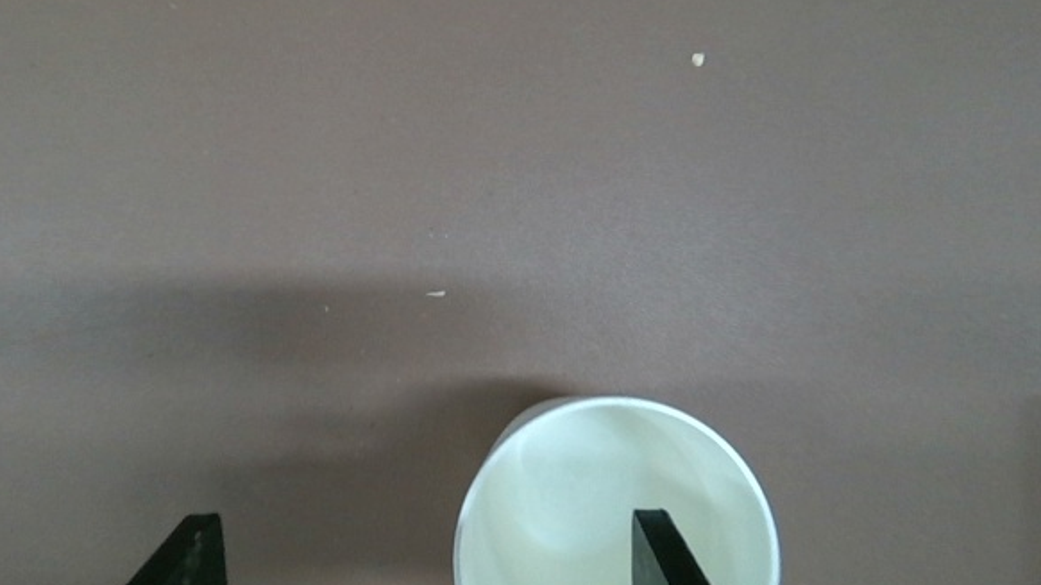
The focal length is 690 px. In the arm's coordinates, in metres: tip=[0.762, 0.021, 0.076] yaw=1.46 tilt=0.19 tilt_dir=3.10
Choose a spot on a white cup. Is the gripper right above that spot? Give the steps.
White cup: at (542, 548)
Spot straight below the gripper: (443, 457)
Error right in the image ~ 0.033 m
Error up in the image ~ -0.028 m
Image right, in the arm's axes = (cos(yaw), sin(yaw)) = (cos(1.46), sin(1.46)) = (0.111, 0.994)
Image up, in the arm's axes = (-sin(yaw), cos(yaw)) = (-0.994, 0.111)
Move = error right * image right + error up * image up = 0.033 * (0.111, 0.994) + (-0.028) * (-0.994, 0.111) = (0.031, 0.030) m
Target = tip + move = (0.762, 0.021) + (0.031, 0.030) = (0.793, 0.051) m
Distance to move = sqrt(0.031**2 + 0.030**2) = 0.043 m
Lined up (within 0.02 m)? 0.043 >= 0.02, so no
